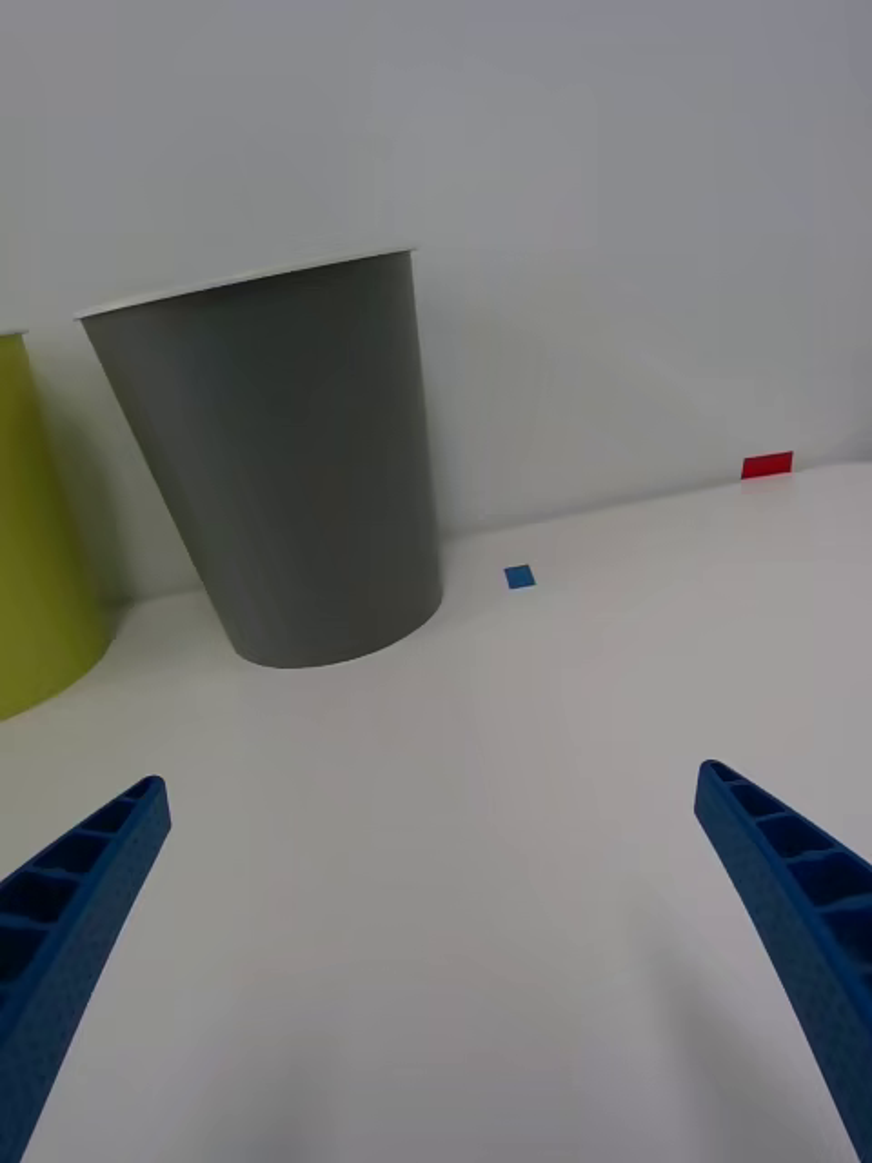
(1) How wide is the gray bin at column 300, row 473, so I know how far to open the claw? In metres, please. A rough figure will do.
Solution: Around 0.17 metres across.
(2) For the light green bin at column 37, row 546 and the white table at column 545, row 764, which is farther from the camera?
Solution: The light green bin is more distant.
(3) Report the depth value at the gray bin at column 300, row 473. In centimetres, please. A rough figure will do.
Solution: It's 39 centimetres away.
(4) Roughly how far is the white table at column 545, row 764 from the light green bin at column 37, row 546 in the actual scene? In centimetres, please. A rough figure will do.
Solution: That's roughly 35 centimetres.
